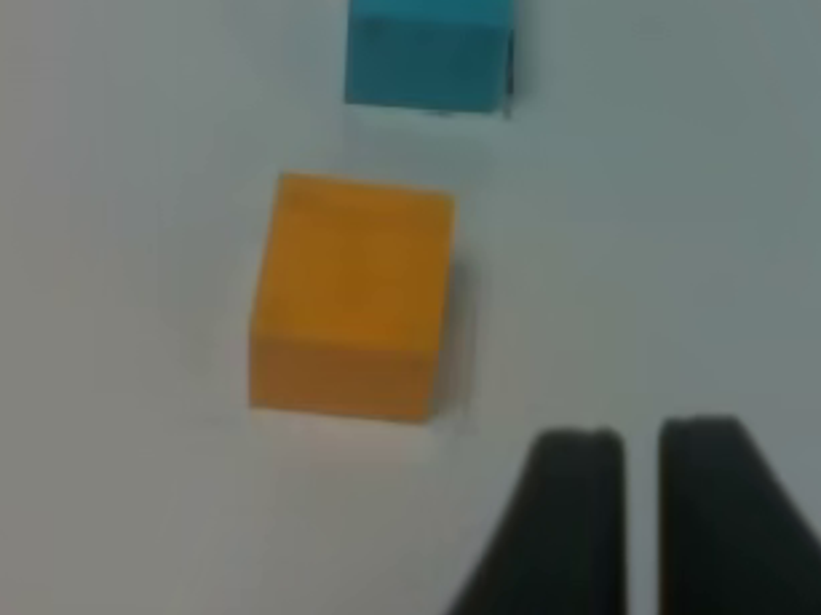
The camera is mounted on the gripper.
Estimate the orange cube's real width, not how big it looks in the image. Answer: 4.0 cm.
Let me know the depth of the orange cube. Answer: 34.8 cm.
